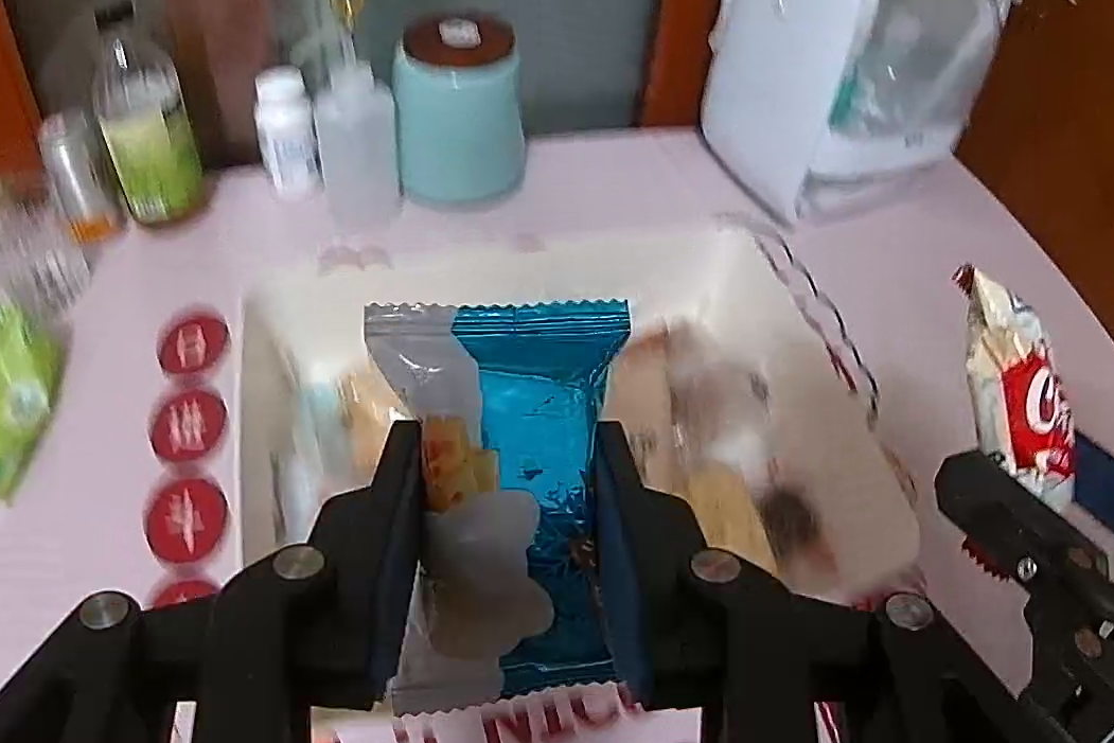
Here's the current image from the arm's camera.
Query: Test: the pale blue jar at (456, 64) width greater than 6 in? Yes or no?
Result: No
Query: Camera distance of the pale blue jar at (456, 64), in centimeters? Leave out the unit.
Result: 45.6
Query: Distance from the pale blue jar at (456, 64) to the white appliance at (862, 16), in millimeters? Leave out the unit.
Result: 302
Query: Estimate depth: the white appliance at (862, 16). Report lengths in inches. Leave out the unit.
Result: 15.4
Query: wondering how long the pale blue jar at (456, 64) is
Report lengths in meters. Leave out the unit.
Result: 0.152
